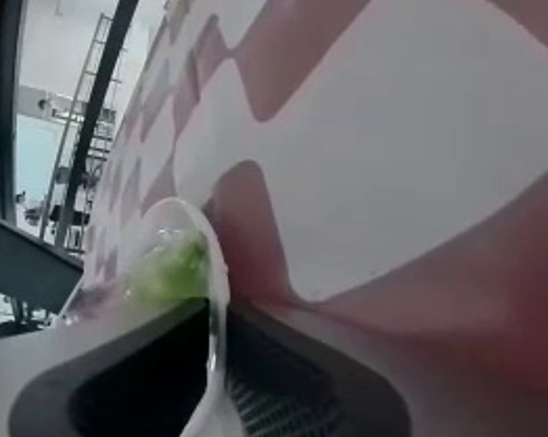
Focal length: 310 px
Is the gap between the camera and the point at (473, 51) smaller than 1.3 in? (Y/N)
N
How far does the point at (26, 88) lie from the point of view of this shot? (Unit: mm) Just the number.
4246
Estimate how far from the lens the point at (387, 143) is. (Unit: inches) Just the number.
3.3
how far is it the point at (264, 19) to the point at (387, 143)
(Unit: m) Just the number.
0.105
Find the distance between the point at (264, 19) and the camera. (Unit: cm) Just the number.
14.1
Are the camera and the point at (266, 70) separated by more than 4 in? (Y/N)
Y
